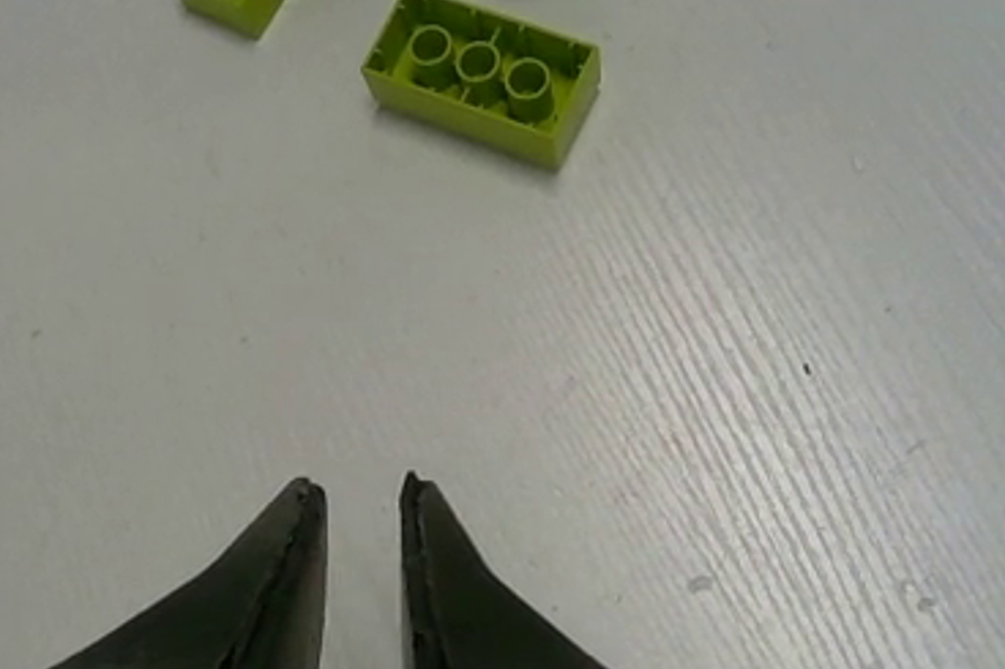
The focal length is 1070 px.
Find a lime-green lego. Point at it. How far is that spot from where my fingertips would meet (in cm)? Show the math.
Where the fingertips would meet: pixel (362, 506), depth ≈ 14.9 cm
Lime-green lego: pixel (465, 69), depth ≈ 32.1 cm
Ahead = object depth - fingertip depth = 32.1 - 14.9 = 17.2 cm
Right of the fingertips ≈ 2.4 cm
Down from the fingertips ≈ -11.2 cm
Straight-line distance = √(ahead² + right² + down²) = √(17.2² + 2.4² + (-11.2)²) = 20.7 cm
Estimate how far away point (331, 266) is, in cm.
33.2
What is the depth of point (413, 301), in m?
0.323
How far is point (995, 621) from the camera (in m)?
0.269
